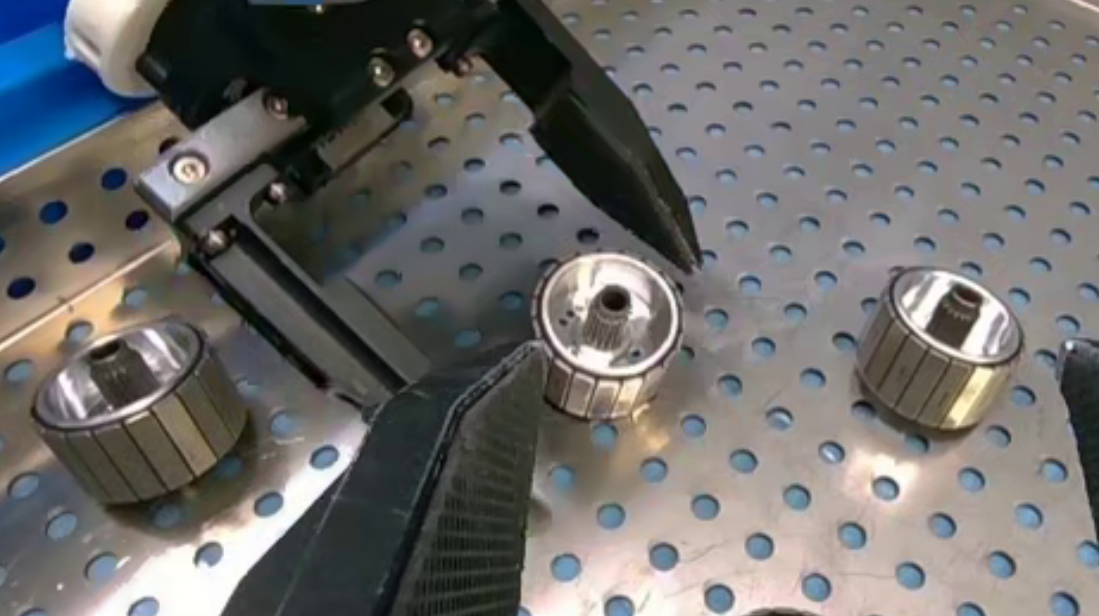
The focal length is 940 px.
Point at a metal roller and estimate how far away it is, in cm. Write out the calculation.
Pixel: (141, 412)
Endpoints: (95, 343), (184, 484)
Apparent size = sqrt((184 - 95)**2 + (484 - 343)**2) = 167 px
Real size ~ 3.5 cm
Distance from the camera = focal length * real size / apparent size = 940 * 3.5 / 167 = 19.7 cm
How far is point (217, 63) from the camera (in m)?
0.18
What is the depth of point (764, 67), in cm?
31.9
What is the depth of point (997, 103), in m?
0.32
